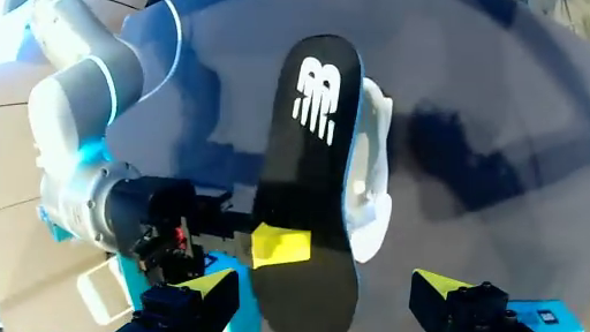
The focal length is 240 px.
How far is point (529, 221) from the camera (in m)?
0.353
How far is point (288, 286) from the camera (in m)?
0.175
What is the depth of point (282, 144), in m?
0.161
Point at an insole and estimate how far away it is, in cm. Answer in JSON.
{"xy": [307, 299], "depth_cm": 17.4}
